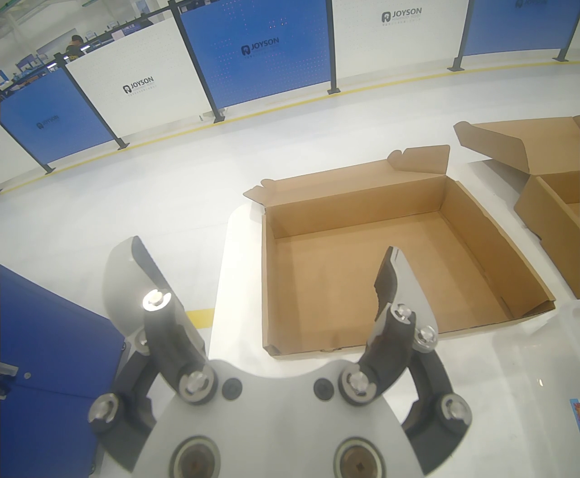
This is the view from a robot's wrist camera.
What distance separates the spot at (x=457, y=189) from the spot at (x=131, y=194)? Give it in feet.
8.4 feet.
Between the spot at (x=119, y=209) and the spot at (x=291, y=214), what's closest to the camera?
The spot at (x=291, y=214).
So how far is the spot at (x=291, y=214) from the spot at (x=219, y=32)? Give it in feet.
9.5 feet.
Distance of the spot at (x=131, y=194) from the lens? Give it in feet.
7.0 feet.
Is it more than 4 feet from the camera to the spot at (x=219, y=32)? Reply YES or NO.
YES.
What is the true 3D distance from the spot at (x=106, y=162) to the spot at (x=119, y=209)? Give it in feet.
4.8 feet.
